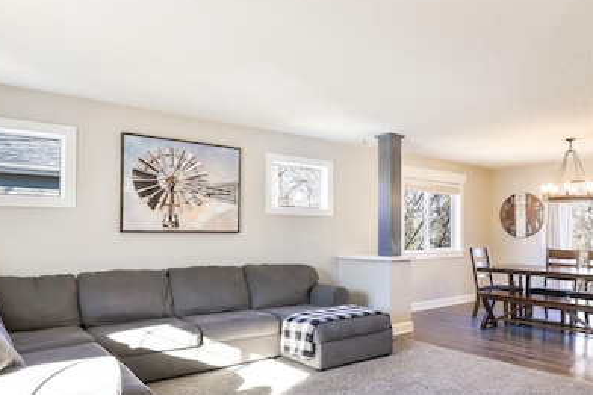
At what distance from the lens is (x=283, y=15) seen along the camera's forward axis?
259 cm

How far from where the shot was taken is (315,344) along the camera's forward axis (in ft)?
12.3

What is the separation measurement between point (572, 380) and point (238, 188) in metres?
3.58

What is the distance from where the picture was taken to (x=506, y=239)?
7.79 m

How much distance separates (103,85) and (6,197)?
1.18 meters

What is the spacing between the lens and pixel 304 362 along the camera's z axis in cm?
388

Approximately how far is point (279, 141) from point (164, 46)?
8.25 feet

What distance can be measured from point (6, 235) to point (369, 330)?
3.12m

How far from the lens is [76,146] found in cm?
416

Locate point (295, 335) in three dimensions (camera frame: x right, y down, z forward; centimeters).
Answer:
(0, 119, 391)

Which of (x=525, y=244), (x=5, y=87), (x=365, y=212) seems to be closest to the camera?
(x=5, y=87)

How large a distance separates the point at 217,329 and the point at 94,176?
178 cm

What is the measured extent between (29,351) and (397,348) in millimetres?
3119

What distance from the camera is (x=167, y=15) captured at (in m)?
2.64

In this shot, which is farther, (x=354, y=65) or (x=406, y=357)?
(x=406, y=357)

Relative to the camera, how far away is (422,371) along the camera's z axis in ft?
12.0

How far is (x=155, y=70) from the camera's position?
138 inches

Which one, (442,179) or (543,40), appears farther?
(442,179)

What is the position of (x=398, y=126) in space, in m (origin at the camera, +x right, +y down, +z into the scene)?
(1.13, -0.77, 5.04)

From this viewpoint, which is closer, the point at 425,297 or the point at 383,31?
the point at 383,31

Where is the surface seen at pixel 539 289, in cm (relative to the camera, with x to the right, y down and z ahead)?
(303, 115, 552)

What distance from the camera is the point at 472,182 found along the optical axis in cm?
774

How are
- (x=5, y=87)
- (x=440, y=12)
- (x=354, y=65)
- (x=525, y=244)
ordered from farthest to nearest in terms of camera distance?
(x=525, y=244), (x=5, y=87), (x=354, y=65), (x=440, y=12)
